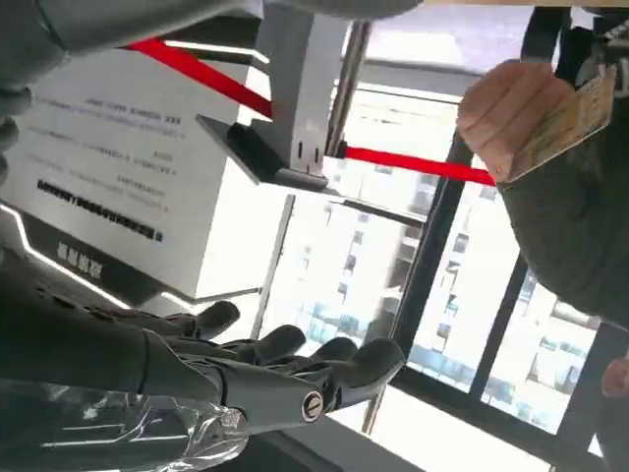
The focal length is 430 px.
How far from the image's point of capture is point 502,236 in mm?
2989

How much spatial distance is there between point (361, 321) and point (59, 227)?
8.474ft

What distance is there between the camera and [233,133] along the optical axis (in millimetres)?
1184

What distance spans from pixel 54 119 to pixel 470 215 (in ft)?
11.582

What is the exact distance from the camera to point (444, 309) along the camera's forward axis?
10.072 ft

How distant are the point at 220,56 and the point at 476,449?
3131 millimetres

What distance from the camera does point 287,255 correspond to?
370.8 cm

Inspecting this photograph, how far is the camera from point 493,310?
294.3cm

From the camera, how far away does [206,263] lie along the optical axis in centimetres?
283.2

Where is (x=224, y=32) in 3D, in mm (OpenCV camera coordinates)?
(-622, -1398, 2887)

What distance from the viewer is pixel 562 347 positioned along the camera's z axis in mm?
2750

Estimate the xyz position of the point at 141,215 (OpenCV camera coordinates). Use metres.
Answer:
(-1.275, -0.148, 3.035)

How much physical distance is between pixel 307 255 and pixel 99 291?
167.0 cm

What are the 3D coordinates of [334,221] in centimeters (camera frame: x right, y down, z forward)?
(16.0, -11.8, 357.4)

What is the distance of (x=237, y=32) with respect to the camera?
284.9cm

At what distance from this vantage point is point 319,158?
1336mm

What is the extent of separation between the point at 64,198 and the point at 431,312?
10.034ft

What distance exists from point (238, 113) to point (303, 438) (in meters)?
2.332
